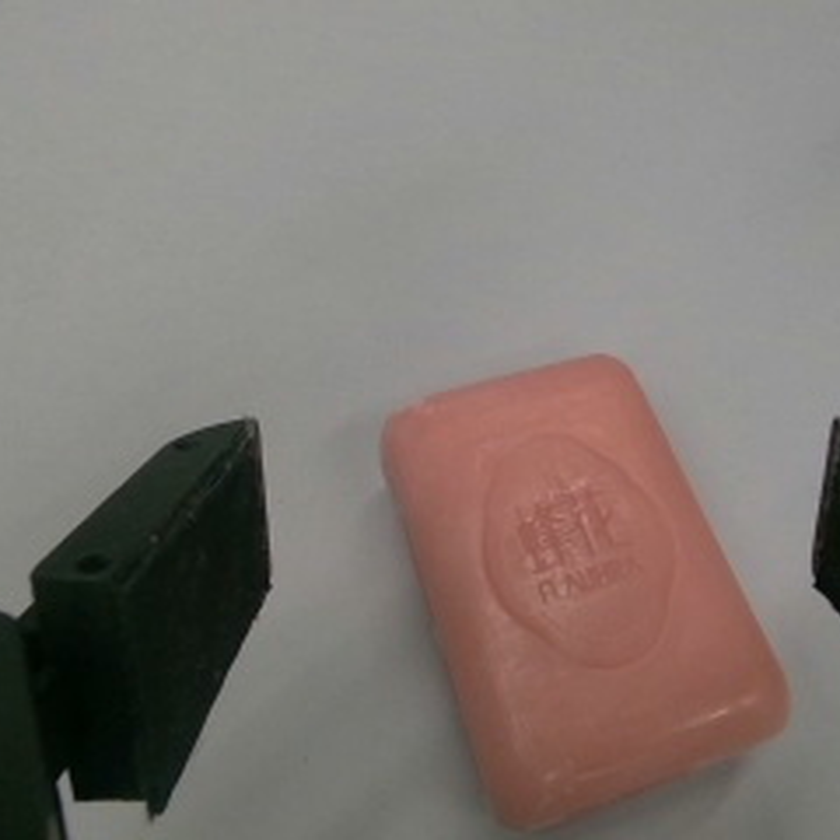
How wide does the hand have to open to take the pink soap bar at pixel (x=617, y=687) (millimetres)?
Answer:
50 mm
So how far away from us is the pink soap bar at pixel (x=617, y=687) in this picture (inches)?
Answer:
5 in
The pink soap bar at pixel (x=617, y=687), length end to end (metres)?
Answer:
0.07 m
